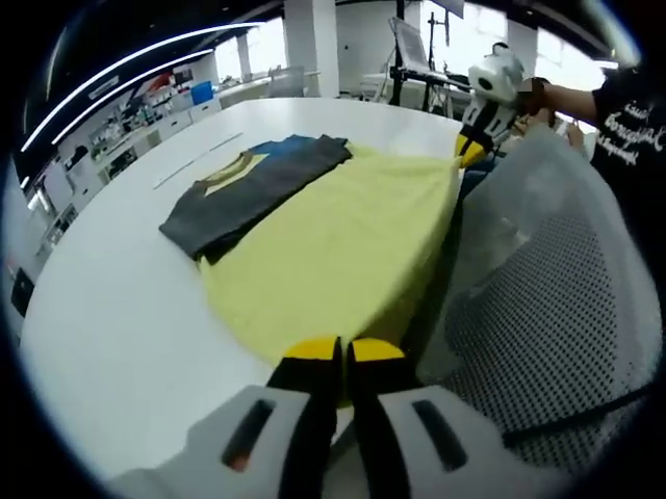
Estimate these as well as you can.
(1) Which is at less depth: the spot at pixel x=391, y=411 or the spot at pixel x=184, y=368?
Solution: The spot at pixel x=391, y=411 is the nearer one.
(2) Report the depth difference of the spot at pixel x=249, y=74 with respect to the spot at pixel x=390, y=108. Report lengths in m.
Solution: About 2.752 meters.
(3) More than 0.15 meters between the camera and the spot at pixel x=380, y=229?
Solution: Yes.
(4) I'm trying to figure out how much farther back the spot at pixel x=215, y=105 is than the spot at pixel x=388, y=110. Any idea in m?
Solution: 1.185 meters more distance.
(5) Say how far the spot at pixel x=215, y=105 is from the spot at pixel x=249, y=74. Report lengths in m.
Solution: The distance is about 2.756 meters.
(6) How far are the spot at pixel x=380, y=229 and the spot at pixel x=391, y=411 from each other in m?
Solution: They're about 0.180 meters apart.
